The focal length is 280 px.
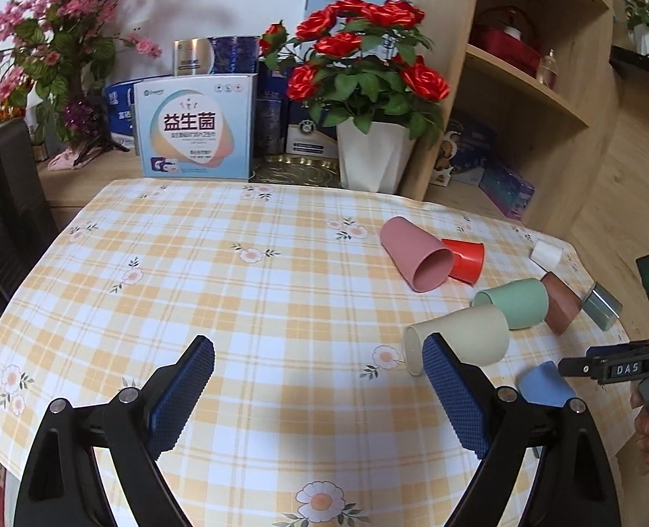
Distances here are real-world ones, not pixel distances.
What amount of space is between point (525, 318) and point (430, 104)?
368 millimetres

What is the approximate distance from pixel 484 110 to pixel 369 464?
3.183ft

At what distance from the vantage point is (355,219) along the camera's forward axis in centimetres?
49.0

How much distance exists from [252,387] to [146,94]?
60.4cm

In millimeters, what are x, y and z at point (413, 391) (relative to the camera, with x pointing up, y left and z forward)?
(-132, -93, 264)

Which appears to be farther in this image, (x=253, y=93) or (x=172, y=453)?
(x=253, y=93)

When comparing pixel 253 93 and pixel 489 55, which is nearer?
pixel 489 55

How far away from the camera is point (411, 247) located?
361 millimetres

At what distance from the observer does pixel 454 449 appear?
21.5 cm

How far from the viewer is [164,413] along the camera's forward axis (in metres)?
0.065

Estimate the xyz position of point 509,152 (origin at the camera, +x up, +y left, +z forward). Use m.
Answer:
(0.359, -0.613, 0.741)

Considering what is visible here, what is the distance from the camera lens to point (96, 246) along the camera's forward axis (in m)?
0.338

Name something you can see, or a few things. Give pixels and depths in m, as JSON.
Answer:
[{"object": "yellow checked cloth", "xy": [226, 284], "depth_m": 0.336}, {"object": "printed box", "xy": [196, 131], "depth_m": 0.519}]

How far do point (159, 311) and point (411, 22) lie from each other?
19.88 inches

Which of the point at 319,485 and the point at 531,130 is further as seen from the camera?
the point at 531,130

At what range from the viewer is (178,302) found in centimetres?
29.9

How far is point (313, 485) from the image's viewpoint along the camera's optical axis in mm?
183

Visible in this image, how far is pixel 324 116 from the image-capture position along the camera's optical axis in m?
0.454
